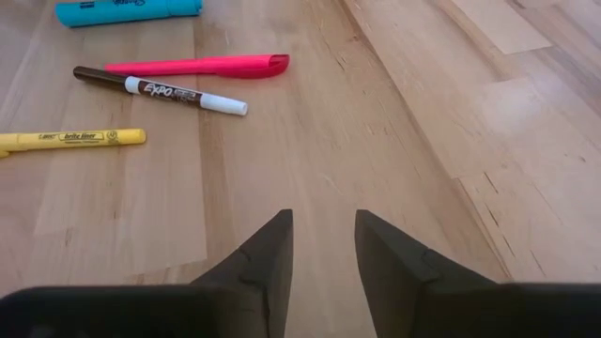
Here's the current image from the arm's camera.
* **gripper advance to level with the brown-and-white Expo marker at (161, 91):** 4.5 in
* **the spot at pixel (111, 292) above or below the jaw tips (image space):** Below
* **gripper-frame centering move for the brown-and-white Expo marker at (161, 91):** Left by 4.1 in; up by 1.3 in
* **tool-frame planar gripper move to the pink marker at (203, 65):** Left by 3.1 in; up by 2.0 in
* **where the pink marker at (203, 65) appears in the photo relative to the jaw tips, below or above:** Above
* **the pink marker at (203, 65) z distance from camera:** 8.6 in
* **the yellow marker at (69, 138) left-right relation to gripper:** Left
